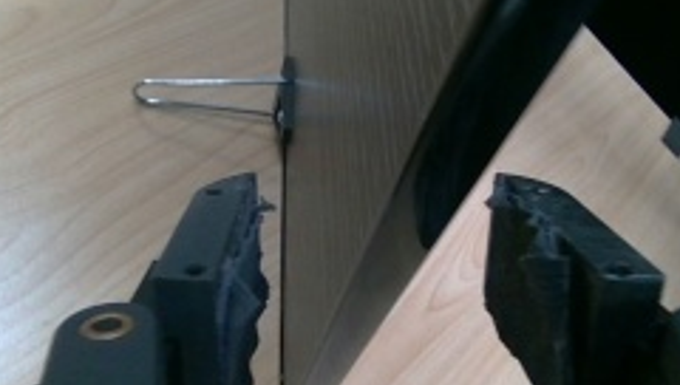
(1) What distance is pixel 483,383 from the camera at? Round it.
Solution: From where the picture was taken, pixel 483,383 is about 30 cm away.
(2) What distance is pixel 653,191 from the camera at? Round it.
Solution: From where the picture was taken, pixel 653,191 is about 46 cm away.
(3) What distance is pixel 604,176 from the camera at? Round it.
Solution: From where the picture was taken, pixel 604,176 is about 44 cm away.
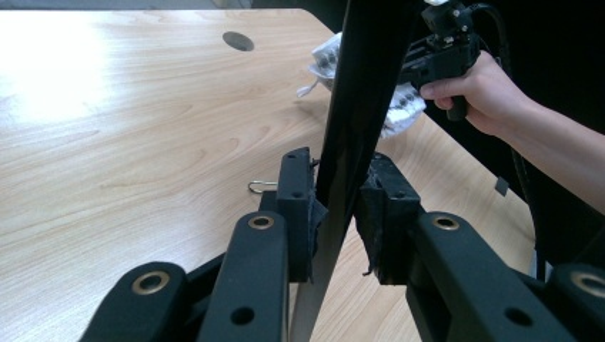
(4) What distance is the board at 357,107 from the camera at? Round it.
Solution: From where the picture was taken, the board at 357,107 is about 8 cm away.
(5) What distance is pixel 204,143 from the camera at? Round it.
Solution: From where the picture was taken, pixel 204,143 is about 32 cm away.
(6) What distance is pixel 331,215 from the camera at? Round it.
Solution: From where the picture was taken, pixel 331,215 is about 10 cm away.
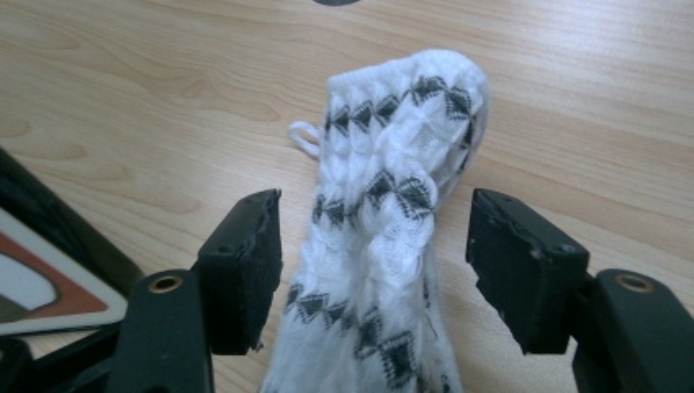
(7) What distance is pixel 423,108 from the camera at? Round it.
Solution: From where the picture was taken, pixel 423,108 is about 10 cm away.
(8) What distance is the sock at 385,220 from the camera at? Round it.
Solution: From where the picture was taken, the sock at 385,220 is about 9 cm away.
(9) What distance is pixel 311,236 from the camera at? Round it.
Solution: From where the picture was taken, pixel 311,236 is about 13 cm away.
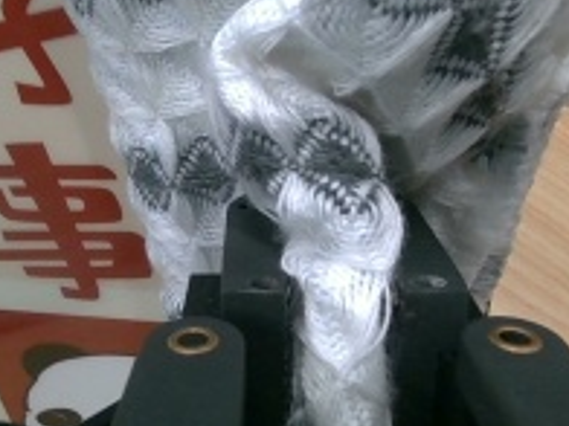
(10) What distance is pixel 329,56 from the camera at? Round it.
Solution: From where the picture was taken, pixel 329,56 is about 7 cm away.
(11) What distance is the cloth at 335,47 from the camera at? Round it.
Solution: From where the picture was taken, the cloth at 335,47 is about 7 cm away.
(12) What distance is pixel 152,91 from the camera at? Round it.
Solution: From where the picture was taken, pixel 152,91 is about 9 cm away.
